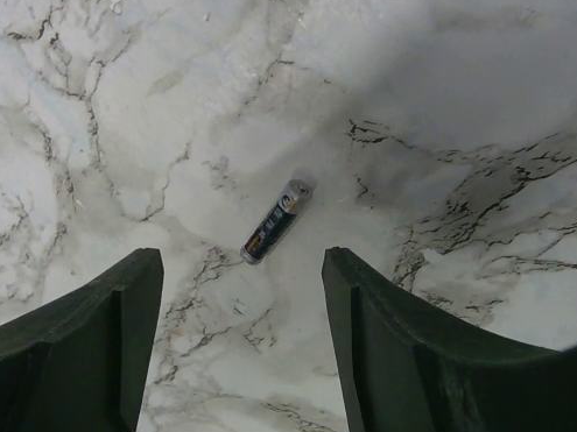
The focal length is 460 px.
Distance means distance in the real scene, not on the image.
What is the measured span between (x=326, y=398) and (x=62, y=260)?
0.161 m

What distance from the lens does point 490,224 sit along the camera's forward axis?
15.5 cm

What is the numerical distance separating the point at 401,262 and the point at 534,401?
13.0 cm

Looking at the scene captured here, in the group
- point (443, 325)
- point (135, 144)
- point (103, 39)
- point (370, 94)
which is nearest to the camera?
point (443, 325)

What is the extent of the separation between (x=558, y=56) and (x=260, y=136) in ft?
0.311

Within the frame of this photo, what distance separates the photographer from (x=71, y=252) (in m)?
0.244

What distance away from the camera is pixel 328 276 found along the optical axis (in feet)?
0.484

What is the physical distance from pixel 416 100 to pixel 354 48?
0.083 ft

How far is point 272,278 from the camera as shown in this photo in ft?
0.659

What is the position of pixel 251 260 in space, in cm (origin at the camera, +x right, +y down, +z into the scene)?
(-1.5, 1.8, 18.7)

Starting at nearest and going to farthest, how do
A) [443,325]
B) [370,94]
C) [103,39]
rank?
[443,325]
[370,94]
[103,39]

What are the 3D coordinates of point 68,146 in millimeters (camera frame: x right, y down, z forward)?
(-103, -33, 206)

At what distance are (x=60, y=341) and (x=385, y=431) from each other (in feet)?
0.193

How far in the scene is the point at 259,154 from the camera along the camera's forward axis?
0.172 metres

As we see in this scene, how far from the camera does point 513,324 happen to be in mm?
170

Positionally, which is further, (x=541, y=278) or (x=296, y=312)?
(x=296, y=312)

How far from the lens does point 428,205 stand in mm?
159

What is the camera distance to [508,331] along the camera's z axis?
17.2cm

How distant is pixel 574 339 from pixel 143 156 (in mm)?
177

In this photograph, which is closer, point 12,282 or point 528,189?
point 528,189

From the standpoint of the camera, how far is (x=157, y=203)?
0.204m

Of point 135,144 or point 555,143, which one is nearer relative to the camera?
point 555,143

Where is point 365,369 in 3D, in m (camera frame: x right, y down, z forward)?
(0.016, 0.032, 0.098)
